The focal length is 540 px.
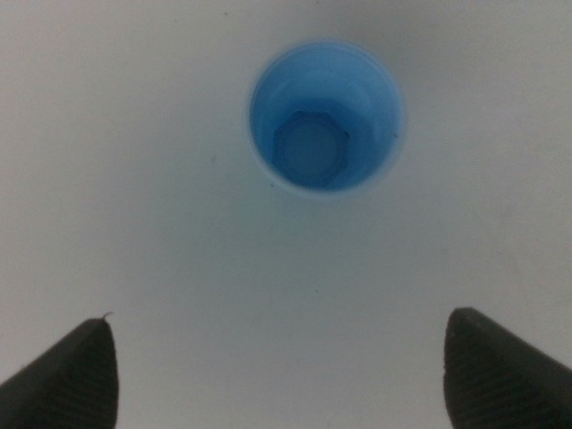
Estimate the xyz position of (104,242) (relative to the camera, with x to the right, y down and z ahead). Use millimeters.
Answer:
(-104, 16, 305)

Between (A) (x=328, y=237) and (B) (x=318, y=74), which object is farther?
(A) (x=328, y=237)

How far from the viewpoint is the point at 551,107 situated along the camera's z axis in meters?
0.317

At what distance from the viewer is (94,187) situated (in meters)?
0.306

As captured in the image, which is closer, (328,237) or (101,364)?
(101,364)

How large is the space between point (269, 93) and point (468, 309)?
16.5 centimetres

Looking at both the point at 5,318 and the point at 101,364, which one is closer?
the point at 101,364

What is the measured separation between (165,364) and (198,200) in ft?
0.309

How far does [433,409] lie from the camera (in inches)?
11.98

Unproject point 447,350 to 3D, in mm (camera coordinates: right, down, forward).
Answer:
(35, 30, 118)

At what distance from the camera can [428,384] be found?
305 mm

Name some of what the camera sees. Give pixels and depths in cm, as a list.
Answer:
- cup [325,118]: 31.3 cm

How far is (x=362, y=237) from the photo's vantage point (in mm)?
310

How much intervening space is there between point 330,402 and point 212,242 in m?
0.112

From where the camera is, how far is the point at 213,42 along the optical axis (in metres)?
0.315

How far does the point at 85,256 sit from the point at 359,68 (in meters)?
0.182

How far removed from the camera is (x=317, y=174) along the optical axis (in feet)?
1.021

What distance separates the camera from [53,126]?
0.308m
